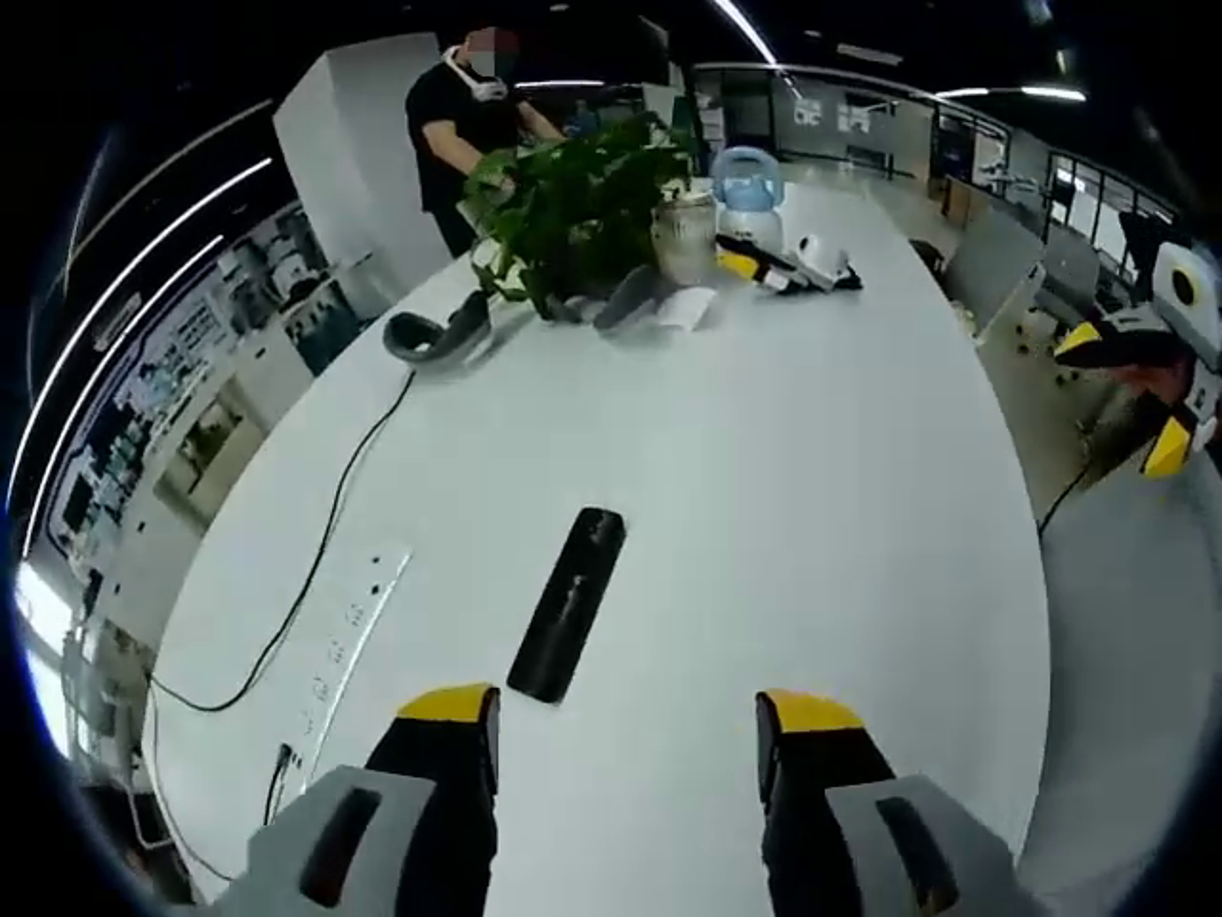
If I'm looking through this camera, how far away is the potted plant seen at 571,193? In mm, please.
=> 402 millimeters
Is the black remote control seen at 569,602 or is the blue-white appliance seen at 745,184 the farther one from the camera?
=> the blue-white appliance
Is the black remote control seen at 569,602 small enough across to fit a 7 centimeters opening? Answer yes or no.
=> yes
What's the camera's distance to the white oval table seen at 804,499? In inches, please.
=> 11.9 inches
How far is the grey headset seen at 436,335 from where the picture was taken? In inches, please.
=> 20.6 inches
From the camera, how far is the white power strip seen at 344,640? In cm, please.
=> 28.7 centimeters
